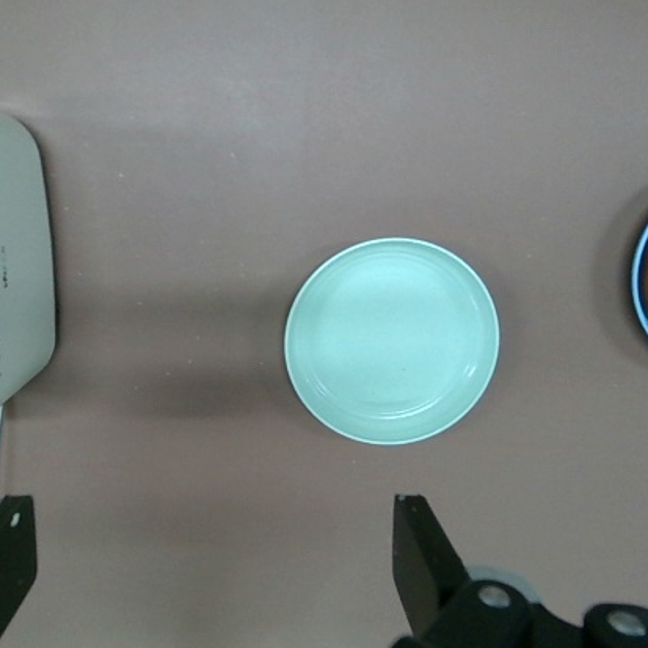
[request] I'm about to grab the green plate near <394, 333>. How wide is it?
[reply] I'd put it at 198 mm.
